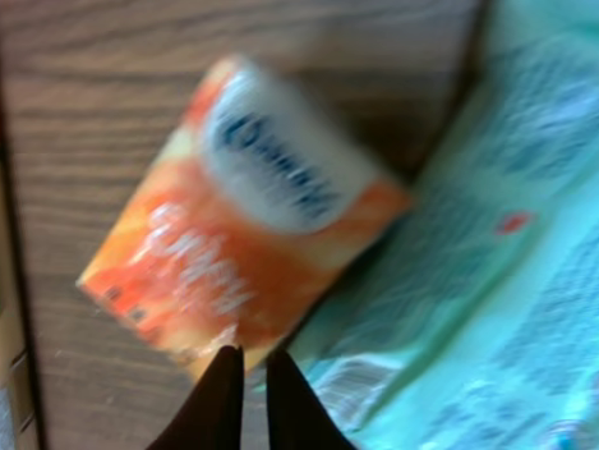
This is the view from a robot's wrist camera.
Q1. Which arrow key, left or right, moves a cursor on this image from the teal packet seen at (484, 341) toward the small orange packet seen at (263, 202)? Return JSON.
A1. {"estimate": "left"}

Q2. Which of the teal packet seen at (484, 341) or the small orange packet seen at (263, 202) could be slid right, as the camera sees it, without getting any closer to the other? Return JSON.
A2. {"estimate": "the teal packet"}

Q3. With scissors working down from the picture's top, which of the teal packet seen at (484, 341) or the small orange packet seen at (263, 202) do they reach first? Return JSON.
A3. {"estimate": "the small orange packet"}

